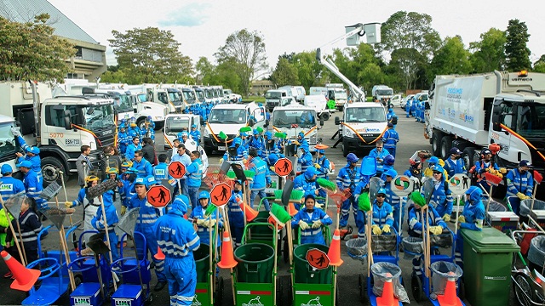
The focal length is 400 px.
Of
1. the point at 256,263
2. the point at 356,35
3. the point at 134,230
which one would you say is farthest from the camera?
the point at 356,35

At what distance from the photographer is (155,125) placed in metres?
25.5

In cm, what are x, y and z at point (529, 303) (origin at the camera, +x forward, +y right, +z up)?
(536, 343, -202)

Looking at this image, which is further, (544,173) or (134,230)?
(544,173)

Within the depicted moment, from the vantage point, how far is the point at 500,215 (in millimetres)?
6938

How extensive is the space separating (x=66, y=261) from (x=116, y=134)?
9024 millimetres

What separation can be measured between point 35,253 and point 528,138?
11195 millimetres

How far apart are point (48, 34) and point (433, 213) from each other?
2144 centimetres

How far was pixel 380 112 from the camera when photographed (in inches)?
647

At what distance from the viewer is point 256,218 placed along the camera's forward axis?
7316mm

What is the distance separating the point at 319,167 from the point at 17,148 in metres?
8.27

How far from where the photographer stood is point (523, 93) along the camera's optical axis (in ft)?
37.7

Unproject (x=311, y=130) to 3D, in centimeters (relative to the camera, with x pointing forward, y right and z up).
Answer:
(1558, 151, 88)

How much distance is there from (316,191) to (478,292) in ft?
10.4

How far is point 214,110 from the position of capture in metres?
17.8

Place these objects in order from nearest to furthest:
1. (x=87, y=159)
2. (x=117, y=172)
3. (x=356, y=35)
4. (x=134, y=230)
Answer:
(x=134, y=230) < (x=117, y=172) < (x=87, y=159) < (x=356, y=35)

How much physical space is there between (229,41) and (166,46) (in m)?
9.64

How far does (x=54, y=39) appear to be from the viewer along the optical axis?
21.1 metres

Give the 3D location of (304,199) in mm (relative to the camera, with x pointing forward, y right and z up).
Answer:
(6828, 544, -791)

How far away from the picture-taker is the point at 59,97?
12938mm

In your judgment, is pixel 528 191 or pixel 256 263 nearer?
pixel 256 263

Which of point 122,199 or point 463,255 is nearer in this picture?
point 463,255

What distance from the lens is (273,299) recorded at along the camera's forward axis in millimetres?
5387
